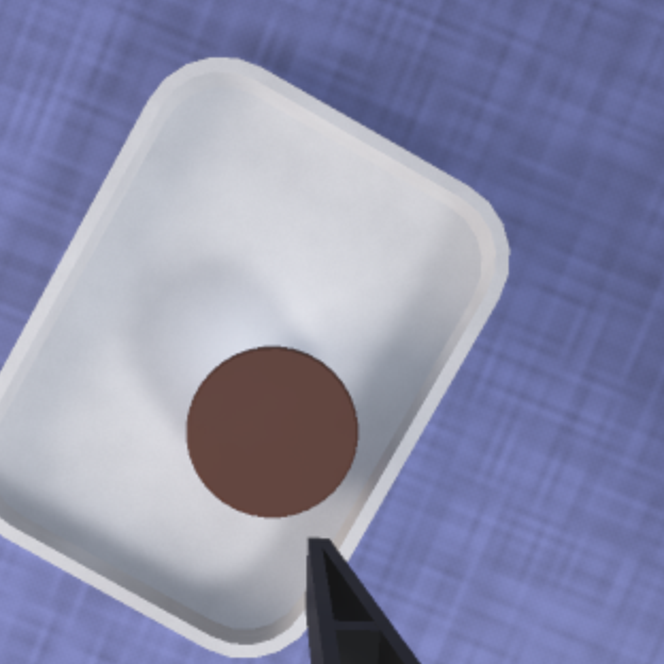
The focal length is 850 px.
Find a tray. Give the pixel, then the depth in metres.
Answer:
(203, 281), 0.298 metres

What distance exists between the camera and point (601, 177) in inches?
12.48

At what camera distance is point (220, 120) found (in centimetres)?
30.1

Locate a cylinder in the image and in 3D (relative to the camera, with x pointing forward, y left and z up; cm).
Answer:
(271, 433), at (27.1, 2.0, -3.3)

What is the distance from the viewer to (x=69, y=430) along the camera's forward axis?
0.958 ft

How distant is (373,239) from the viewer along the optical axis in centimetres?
30.5

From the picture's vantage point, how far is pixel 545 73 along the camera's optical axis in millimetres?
316

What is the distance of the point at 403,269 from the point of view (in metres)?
0.306

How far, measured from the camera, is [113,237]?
0.296 metres

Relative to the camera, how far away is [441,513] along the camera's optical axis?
0.308 metres
